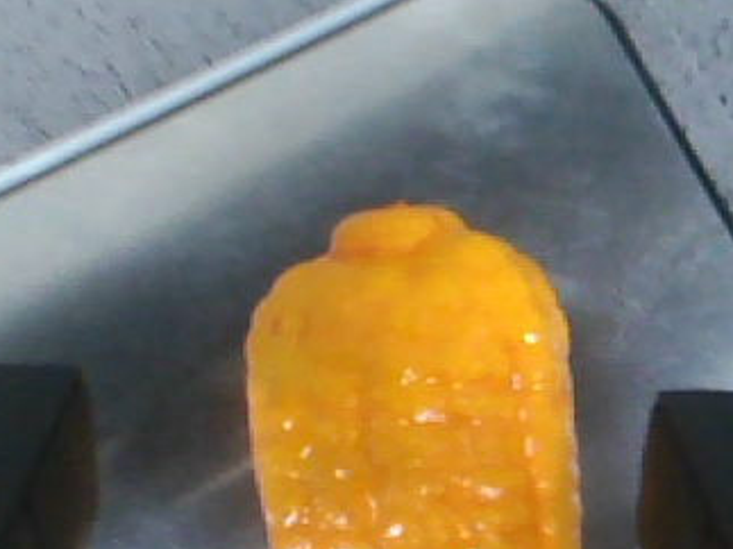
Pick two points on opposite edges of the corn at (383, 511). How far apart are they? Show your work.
Real span ≈ 3.8 cm
Endpoints: (267, 523), (577, 492)
Apparent span = √((577 - 267)² + (523 - 492)²) = 312 px
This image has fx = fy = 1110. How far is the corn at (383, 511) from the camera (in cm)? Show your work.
Depth = focal length · real span / apparent span = 1110 · 3.8 / 312 = 13.5 cm
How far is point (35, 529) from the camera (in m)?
0.093
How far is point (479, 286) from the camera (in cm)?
13.8
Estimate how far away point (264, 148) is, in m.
0.183
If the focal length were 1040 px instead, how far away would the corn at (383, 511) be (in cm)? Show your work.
Depth = focal length · real span / apparent span = 1040 · 3.8 / 312 = 12.7 cm
